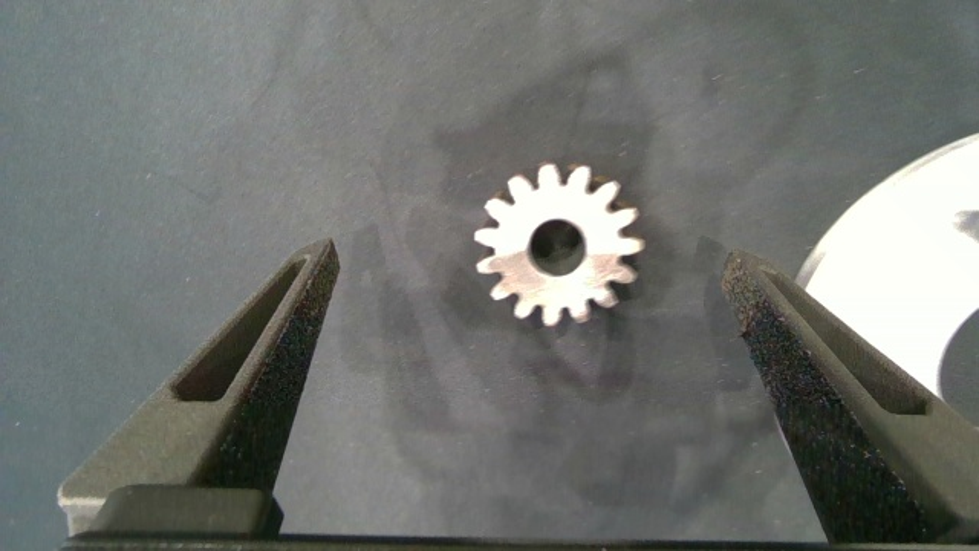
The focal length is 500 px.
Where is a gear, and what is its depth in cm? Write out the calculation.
Position in the image: (556, 211)
Opposite edges: (551, 164), (565, 308)
Size in the image = √((565 − 551)² + (308 − 164)²) = 145 px
True size ≈ 3.7 cm
Depth = focal length × true size / size in the image = 500 × 3.7 / 145 = 12.8 cm
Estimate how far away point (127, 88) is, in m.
0.149
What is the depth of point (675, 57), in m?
0.136
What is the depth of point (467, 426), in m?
0.170
